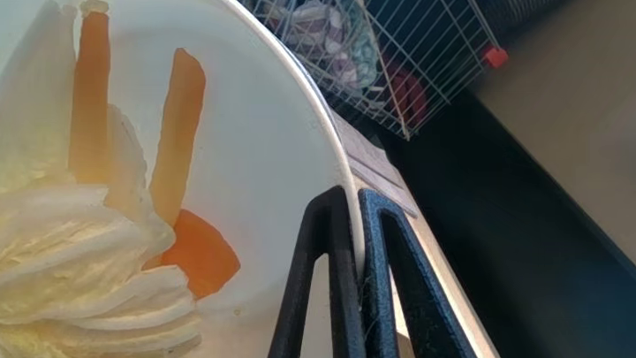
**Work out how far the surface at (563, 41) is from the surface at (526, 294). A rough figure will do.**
Approx. 44 cm.

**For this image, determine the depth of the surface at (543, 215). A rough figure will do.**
Approx. 87 cm.

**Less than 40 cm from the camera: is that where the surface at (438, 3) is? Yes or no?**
No.

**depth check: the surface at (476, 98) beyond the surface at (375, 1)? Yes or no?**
Yes.

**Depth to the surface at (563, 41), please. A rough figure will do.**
Approx. 99 cm.

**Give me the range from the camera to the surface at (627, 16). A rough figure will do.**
Approx. 91 cm.

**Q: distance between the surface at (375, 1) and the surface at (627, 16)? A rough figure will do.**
Approx. 40 cm.

